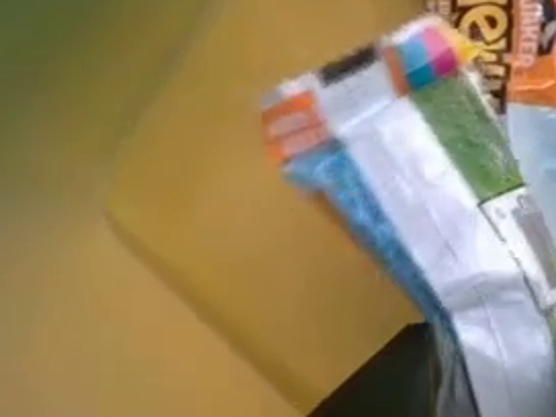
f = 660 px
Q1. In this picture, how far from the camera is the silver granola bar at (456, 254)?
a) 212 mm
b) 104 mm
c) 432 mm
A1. b

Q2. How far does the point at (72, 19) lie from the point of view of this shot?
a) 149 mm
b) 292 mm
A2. a

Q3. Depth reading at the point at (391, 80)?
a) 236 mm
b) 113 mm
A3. b

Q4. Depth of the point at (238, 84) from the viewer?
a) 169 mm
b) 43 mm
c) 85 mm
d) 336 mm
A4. a

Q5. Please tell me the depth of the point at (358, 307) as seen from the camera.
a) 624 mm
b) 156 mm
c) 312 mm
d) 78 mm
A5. b

